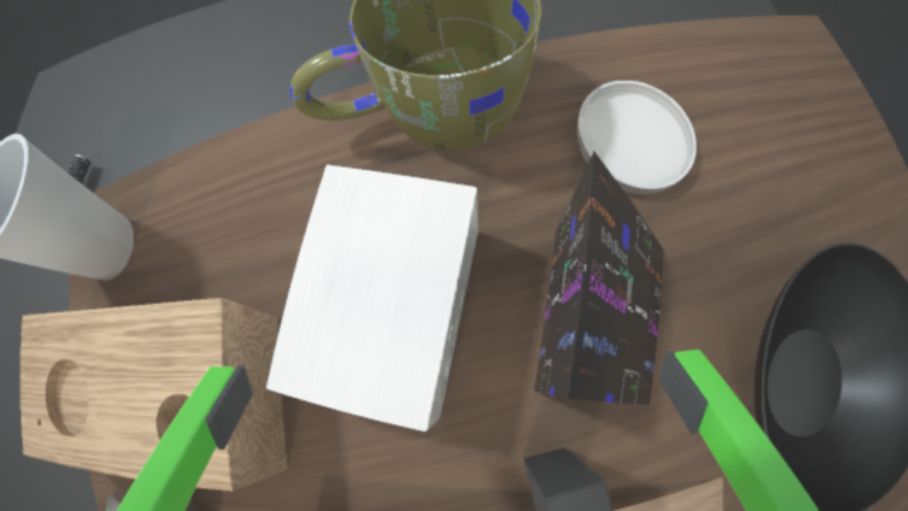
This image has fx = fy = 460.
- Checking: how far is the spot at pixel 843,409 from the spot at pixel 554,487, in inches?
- 7.8 in
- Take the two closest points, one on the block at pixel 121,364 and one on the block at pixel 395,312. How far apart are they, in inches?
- 0.7 in
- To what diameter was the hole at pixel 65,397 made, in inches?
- 1.6 in
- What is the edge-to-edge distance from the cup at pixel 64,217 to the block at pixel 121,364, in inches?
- 1.1 in
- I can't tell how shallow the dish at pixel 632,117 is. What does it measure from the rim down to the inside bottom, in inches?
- 0.3 in
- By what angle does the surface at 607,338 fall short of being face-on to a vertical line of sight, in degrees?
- 56 degrees
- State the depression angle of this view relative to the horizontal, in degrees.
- 74 degrees
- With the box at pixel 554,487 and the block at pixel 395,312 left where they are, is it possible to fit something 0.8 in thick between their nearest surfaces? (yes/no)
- yes
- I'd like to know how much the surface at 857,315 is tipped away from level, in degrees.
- 47 degrees
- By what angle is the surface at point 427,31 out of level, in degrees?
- 82 degrees
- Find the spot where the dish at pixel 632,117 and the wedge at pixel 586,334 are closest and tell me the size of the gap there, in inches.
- 1.1 in
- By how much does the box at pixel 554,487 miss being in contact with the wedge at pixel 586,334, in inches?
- 1.0 in
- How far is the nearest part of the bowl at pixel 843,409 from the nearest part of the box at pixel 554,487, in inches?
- 3.1 in
